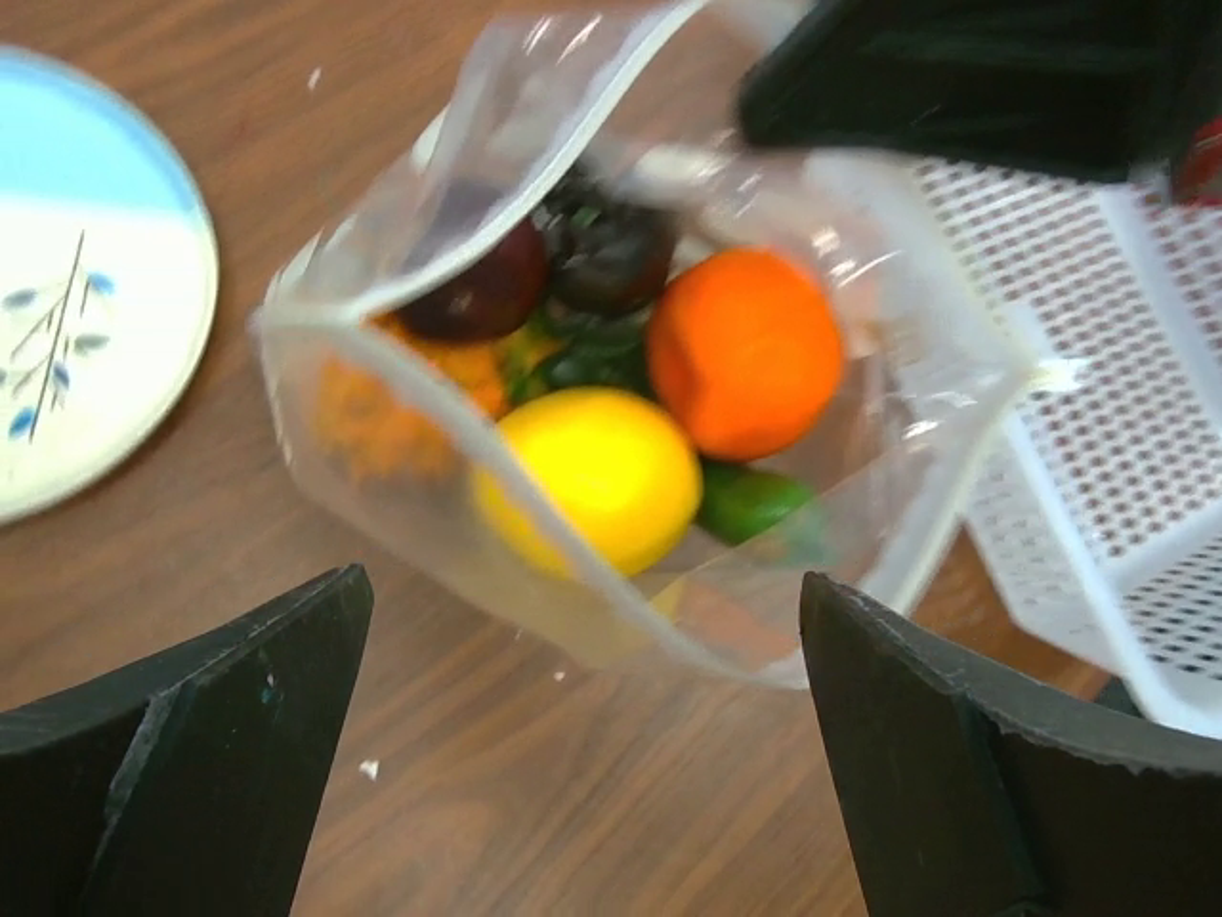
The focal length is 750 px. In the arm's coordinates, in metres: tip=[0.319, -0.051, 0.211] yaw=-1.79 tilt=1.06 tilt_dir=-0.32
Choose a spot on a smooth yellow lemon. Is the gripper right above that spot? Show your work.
Smooth yellow lemon: pixel (583, 478)
Spot straight below the gripper: (525, 609)
Gap right in the picture ≈ 0.010 m
Gap up in the picture ≈ 0.037 m
Picture right, in the arm's axes = (cos(yaw), sin(yaw)) = (cos(-1.79), sin(-1.79)) = (-0.217, -0.976)
Picture up, in the arm's axes = (-sin(yaw), cos(yaw)) = (0.976, -0.217)
Move = gap right · picture right + gap up · picture up = 0.010 · (-0.217, -0.976) + 0.037 · (0.976, -0.217) = (0.034, -0.018) m
New position = tip + move = (0.319, -0.051) + (0.034, -0.018) = (0.353, -0.069) m
Distance to move = √(0.034² + (-0.018)²) = 0.038 m
Lined up (within 0.02 m)? 0.038 ≥ 0.02, so no
